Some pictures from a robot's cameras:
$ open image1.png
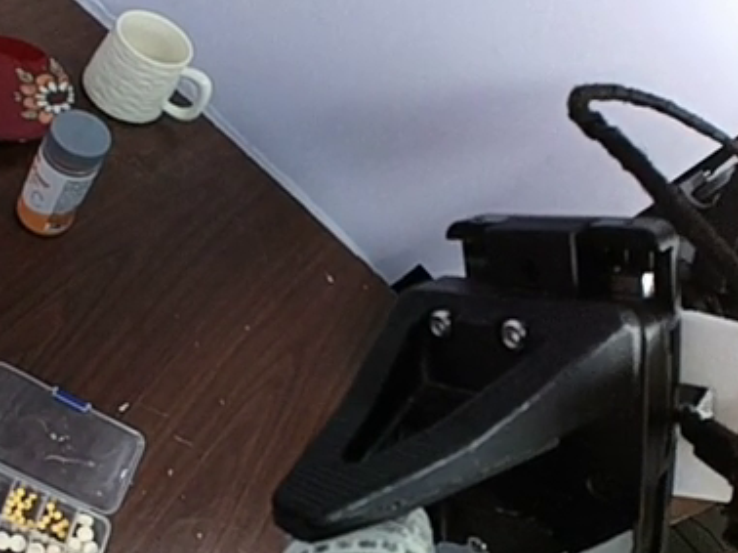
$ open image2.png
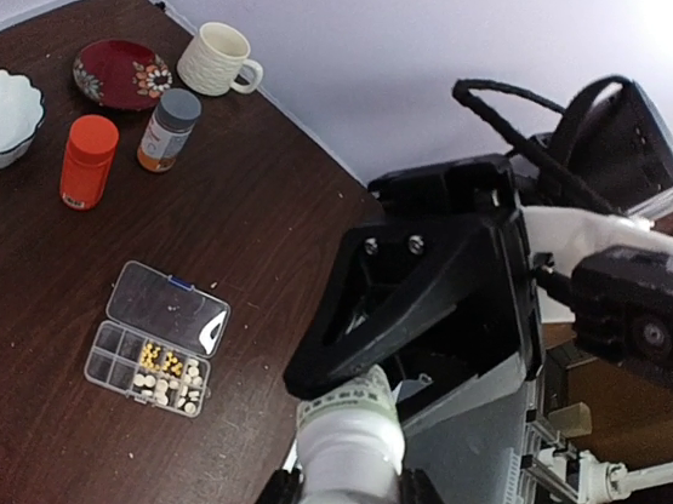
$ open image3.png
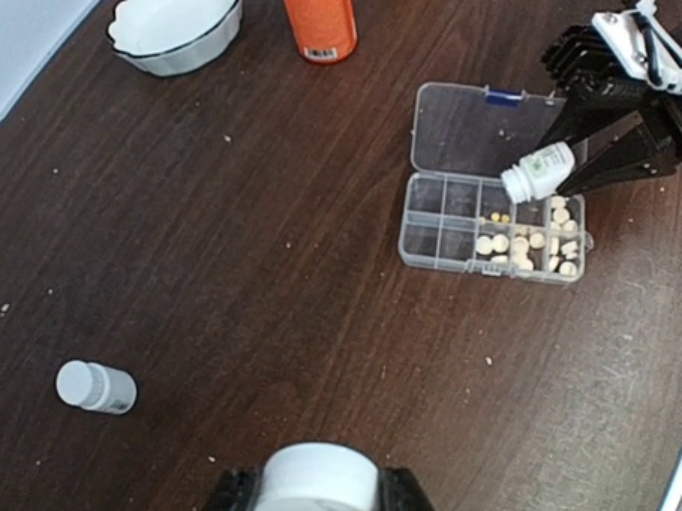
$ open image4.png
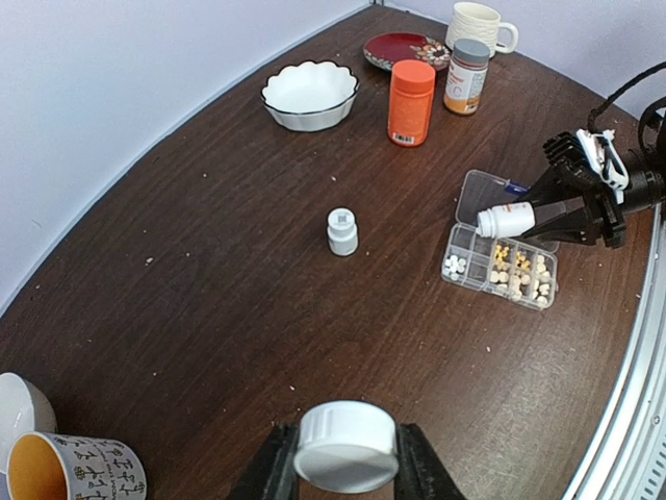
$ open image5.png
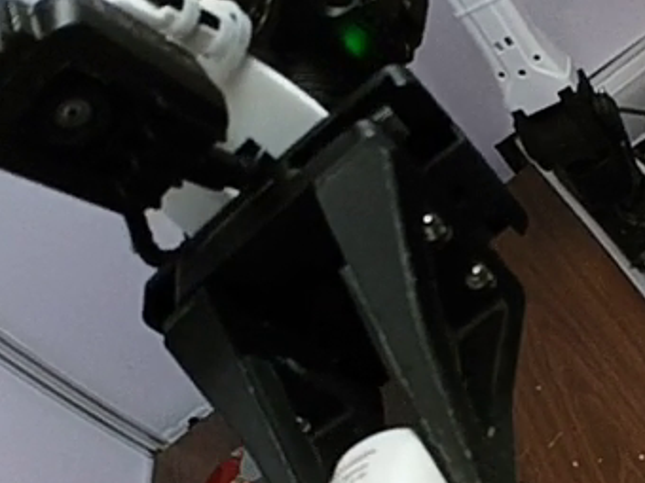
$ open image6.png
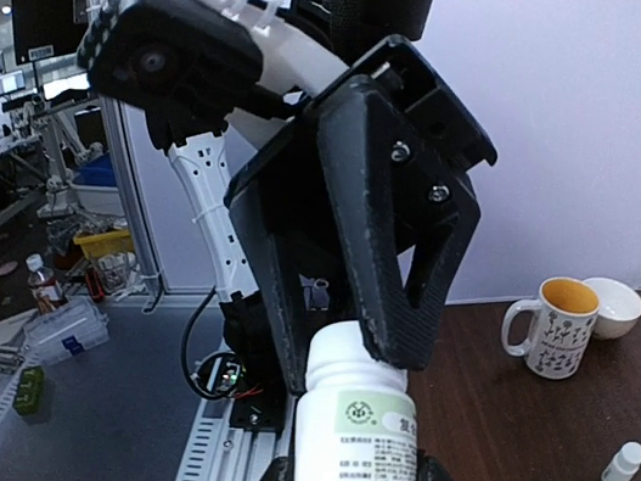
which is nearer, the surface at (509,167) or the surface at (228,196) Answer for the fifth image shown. the surface at (228,196)
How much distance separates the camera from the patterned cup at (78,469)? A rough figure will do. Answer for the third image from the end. Around 186 mm.
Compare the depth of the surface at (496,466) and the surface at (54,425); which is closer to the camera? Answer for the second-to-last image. The surface at (496,466).
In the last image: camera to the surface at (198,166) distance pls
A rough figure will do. The depth is 455 mm.
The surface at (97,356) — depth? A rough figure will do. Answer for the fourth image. About 334 mm from the camera.
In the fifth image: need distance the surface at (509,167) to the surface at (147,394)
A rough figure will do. 640 mm
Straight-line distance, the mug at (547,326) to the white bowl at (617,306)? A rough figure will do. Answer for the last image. They're about 192 mm apart.
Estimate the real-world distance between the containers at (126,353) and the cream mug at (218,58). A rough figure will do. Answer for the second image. I get 437 mm.
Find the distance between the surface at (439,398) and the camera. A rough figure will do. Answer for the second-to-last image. The depth is 112 mm.
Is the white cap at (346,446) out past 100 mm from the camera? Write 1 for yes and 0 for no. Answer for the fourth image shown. 0
